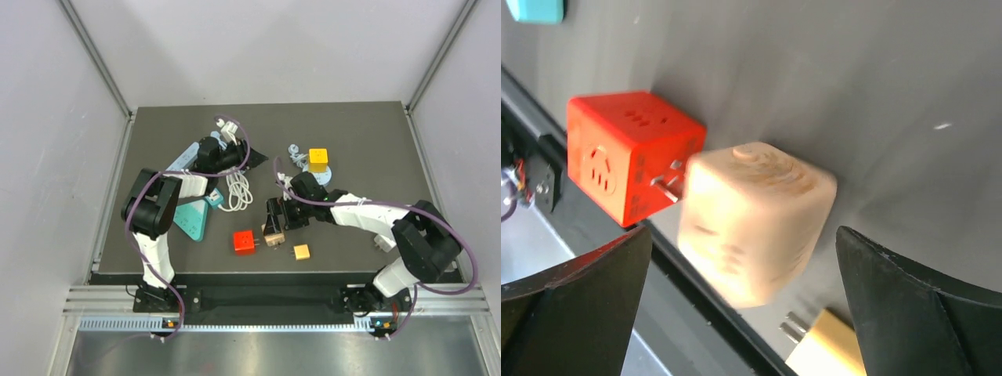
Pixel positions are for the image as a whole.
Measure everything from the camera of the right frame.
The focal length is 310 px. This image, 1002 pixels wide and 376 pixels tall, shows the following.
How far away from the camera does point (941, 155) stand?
0.132 m

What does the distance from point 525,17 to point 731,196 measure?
23.3cm

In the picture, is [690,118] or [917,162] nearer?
[917,162]

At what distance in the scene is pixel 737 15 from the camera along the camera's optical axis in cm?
16.5

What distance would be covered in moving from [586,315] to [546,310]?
0.019 metres

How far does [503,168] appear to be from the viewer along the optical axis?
364 millimetres

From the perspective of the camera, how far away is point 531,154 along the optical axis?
1.113 feet

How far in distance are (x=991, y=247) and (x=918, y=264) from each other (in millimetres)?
63

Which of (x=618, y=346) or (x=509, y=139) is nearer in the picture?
(x=618, y=346)

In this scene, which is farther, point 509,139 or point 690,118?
point 509,139

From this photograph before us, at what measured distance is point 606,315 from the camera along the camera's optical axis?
0.101 meters

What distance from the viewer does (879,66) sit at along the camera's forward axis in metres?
0.135

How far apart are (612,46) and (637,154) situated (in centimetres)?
11.8

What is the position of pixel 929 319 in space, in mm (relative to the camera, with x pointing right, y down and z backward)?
(43, 31, -73)

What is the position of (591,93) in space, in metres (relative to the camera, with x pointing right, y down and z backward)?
(-0.136, -0.083, -0.261)

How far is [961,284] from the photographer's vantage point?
8.2 centimetres

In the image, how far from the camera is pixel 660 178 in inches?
7.40
